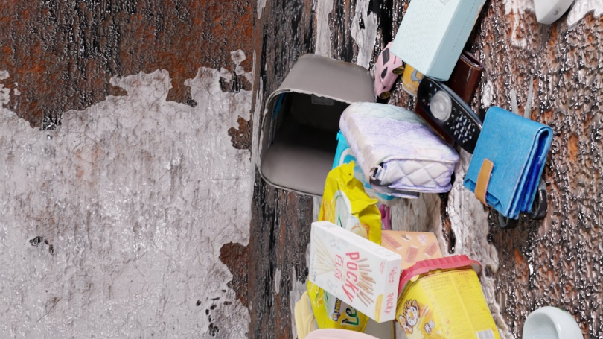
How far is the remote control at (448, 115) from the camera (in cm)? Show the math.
Edge pixels: (418, 86), (476, 141)
Real span parallel to the image plane ≈ 10.6 cm
Span in the image = √((476 − 418)² + (141 − 86)²) = 80 px
Focal length ≈ 680 px
Distance = focal length × real span ÷ span in the image = 680 × 10.6 ÷ 80 = 90.1 cm
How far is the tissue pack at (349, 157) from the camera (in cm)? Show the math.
Edge pixels: (337, 132), (394, 200)
Real span parallel to the image plane ≈ 14.7 cm
Span in the image = √((394 − 337)² + (200 − 132)²) = 89 px
Distance = focal length × real span ÷ span in the image = 680 × 14.7 ÷ 89 = 112.3 cm
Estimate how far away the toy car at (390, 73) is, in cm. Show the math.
Edge pixels: (389, 42), (381, 97)
Real span parallel to the image plane ≈ 9.8 cm
Span in the image = √((389 − 381)² + (97 − 42)²) = 56 px
Distance = focal length × real span ÷ span in the image = 680 × 9.8 ÷ 56 = 119.0 cm
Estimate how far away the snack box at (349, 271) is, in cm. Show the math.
Edge pixels: (309, 247), (398, 292)
Real span parallel to the image plane ≈ 12.7 cm
Span in the image = √((398 − 309)² + (292 − 247)²) = 100 px
Distance = focal length × real span ÷ span in the image = 680 × 12.7 ÷ 100 = 86.4 cm
